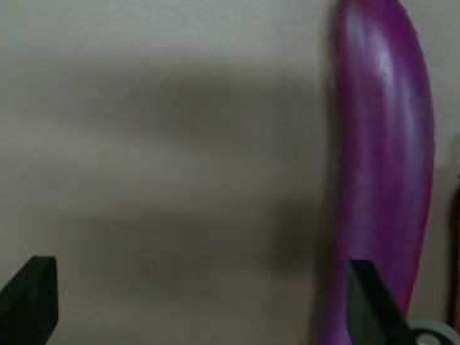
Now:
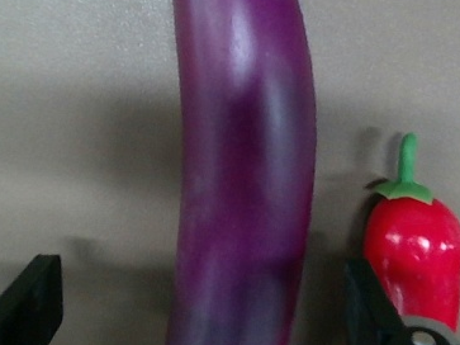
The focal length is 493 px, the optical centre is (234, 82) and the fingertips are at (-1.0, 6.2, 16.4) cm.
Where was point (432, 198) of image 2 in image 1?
out of view
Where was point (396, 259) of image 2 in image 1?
out of view
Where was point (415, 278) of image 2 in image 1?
out of view
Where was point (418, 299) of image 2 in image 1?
out of view
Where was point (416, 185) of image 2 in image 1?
out of view
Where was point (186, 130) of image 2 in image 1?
[345, 140]
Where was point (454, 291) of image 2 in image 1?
out of view
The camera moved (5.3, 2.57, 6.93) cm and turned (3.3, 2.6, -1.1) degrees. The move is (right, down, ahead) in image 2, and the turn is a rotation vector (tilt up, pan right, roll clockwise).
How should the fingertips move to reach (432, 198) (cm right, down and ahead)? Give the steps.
Match in image 1: out of view, so can't triangulate
Estimated depth ≈ 16.9 cm
Right of the camera = (x − centre x) × depth ÷ focal length = (432 − 234) × 16.9 ÷ 493 = 6.8 cm
Down from the camera = (y − centre y) × depth ÷ focal length = (198 − 82) × 16.9 ÷ 493 = 4.0 cm
Offset = (right, down, depth) − fingertips = (6.8, 4.0, 16.9) − (-1.0, 6.2, 16.4) = (7.8, -2.2, 0.5) cm
Would closing now pinch that exact spot? no
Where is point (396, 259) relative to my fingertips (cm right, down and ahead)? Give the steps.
Match in image 1: out of view, so can't triangulate
Estimated depth ≈ 16.1 cm
Right of the camera = (x − centre x) × depth ÷ focal length = (396 − 234) × 16.1 ÷ 493 = 5.3 cm
Down from the camera = (y − centre y) × depth ÷ focal length = (259 − 82) × 16.1 ÷ 493 = 5.8 cm
Offset = (right, down, depth) − fingertips = (5.3, 5.8, 16.1) − (-1.0, 6.2, 16.4) = (6.3, -0.4, -0.3) cm
Would closing now pinch that exact spot? no
